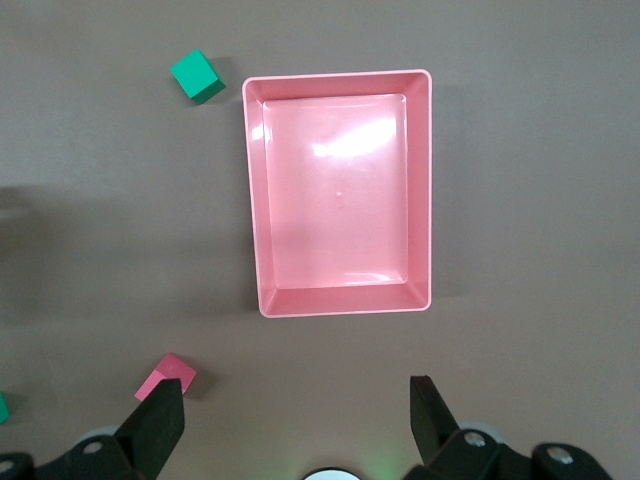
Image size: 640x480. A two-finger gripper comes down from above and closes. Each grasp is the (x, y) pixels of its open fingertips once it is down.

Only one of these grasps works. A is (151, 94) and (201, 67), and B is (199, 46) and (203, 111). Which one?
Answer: B

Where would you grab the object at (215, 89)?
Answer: [[181, 92], [221, 64]]

